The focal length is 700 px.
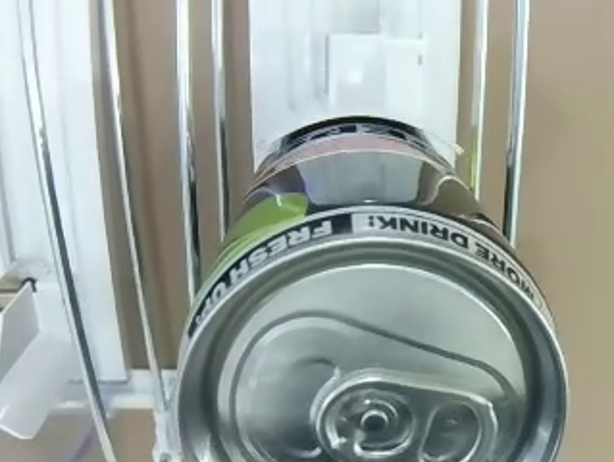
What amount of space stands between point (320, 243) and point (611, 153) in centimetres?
17.3

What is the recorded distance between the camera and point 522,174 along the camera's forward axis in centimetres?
22.9

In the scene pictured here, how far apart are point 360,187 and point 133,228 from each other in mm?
137

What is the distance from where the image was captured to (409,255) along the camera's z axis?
0.284 ft

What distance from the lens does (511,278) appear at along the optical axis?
0.09m

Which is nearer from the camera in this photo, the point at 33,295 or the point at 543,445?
the point at 543,445

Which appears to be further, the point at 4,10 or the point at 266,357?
the point at 4,10

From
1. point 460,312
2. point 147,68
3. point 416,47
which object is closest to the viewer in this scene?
point 460,312

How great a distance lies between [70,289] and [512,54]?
0.17 m

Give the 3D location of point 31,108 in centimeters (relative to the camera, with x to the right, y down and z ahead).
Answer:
(-9.3, -4.3, 22.3)

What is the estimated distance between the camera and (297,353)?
90mm

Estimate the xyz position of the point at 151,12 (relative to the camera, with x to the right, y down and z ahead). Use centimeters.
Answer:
(-5.1, -7.1, 21.6)

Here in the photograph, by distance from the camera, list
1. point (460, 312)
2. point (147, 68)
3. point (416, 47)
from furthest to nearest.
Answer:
point (147, 68), point (416, 47), point (460, 312)

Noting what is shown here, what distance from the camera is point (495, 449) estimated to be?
0.293ft

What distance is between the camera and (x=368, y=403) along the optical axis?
8.9cm

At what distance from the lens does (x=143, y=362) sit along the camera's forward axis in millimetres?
252

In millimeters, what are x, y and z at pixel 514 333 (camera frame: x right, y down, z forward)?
(27, 13, 86)

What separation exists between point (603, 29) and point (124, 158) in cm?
16.5

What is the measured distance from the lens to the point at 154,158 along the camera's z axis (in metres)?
0.23

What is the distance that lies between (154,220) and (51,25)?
0.08 m

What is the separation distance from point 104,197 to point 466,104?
0.12 metres

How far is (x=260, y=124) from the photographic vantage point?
22.3cm

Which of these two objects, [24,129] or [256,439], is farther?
[24,129]
